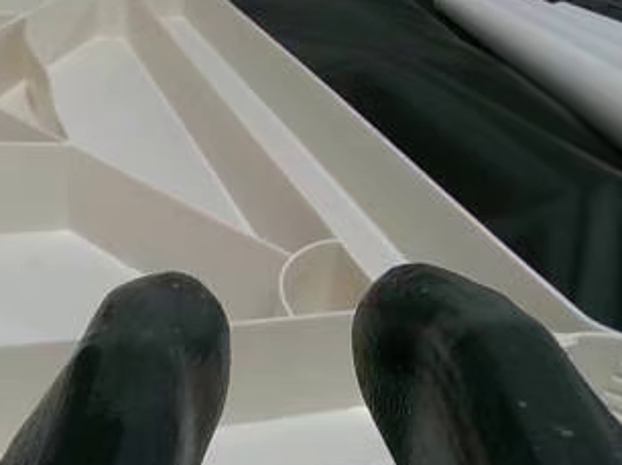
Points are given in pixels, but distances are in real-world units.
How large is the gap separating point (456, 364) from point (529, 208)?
1.011 feet

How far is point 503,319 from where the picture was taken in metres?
0.078

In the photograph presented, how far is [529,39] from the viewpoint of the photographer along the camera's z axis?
0.556 meters

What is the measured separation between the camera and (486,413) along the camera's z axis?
68mm

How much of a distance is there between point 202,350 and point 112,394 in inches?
0.64

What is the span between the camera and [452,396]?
0.073m

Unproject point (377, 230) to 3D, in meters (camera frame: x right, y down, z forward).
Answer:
(0.019, 0.000, 0.250)

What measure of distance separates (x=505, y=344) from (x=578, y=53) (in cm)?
48.0

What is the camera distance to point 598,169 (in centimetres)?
40.7

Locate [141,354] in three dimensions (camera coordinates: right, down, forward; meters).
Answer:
(-0.015, 0.011, 0.073)

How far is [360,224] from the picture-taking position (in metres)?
0.251

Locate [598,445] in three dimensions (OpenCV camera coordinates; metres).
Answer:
(0.022, 0.016, 0.065)

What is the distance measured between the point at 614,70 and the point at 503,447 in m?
0.468

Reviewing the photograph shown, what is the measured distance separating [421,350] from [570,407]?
1.7 centimetres

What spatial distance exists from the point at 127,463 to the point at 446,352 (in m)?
0.031

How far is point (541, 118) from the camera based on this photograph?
0.457 metres

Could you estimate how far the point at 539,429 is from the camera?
0.065m

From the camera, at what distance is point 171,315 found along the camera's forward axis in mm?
83
